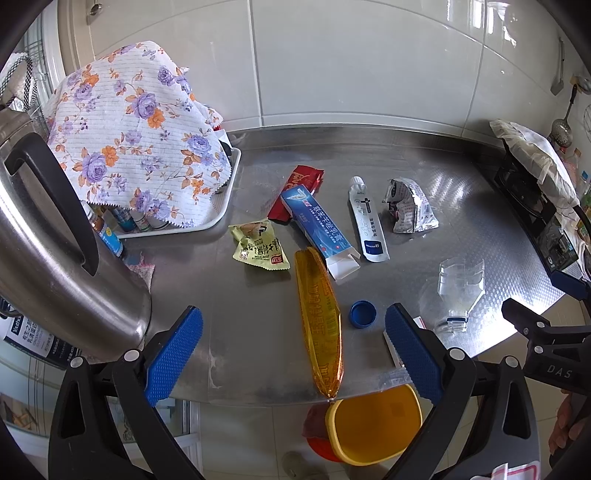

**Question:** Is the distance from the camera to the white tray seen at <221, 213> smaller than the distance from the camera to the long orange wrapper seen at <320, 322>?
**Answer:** No.

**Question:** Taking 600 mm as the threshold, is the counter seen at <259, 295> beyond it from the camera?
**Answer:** No.

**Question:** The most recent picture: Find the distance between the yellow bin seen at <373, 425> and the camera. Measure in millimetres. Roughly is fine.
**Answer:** 485 mm.

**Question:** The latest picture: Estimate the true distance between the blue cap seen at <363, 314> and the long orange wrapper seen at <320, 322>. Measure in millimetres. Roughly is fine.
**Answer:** 55 mm.

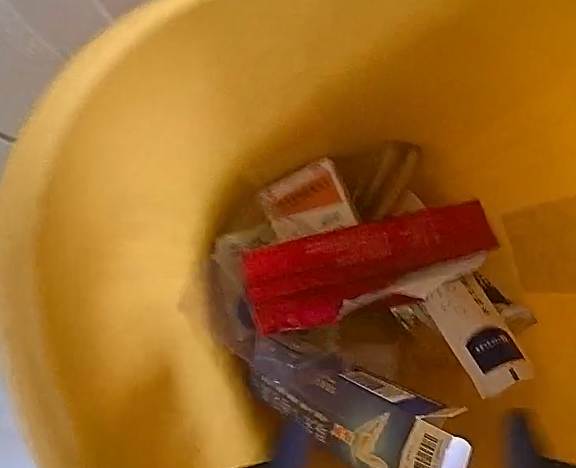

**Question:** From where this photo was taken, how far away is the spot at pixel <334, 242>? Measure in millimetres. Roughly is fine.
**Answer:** 271 mm.

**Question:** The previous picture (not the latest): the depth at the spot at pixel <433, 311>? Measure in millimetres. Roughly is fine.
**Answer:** 246 mm.

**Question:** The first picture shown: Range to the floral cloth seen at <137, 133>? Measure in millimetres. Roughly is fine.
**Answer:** 270 mm.

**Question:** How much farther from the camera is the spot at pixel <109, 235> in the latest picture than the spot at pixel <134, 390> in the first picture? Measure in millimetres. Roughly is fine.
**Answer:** 112 mm.

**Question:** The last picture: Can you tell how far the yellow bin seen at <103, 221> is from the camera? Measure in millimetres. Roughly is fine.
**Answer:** 152 mm.

